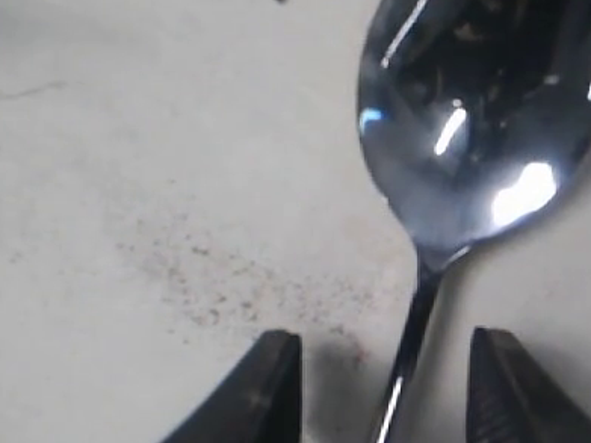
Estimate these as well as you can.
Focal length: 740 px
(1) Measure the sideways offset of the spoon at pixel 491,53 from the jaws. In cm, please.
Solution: 1.5 centimetres to the right
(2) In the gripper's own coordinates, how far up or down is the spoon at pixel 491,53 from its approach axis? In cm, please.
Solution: 5.2 centimetres up
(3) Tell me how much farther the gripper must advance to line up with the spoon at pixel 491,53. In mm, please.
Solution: 7 millimetres
